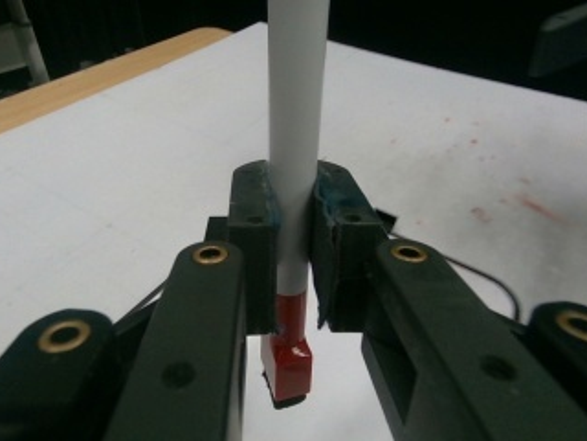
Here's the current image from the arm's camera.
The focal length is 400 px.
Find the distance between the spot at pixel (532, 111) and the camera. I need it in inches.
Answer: About 16.4 in.
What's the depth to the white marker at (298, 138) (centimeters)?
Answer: About 8.0 cm.
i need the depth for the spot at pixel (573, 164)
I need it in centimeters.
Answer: About 34.1 cm.
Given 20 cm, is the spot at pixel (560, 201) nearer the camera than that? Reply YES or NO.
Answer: NO.
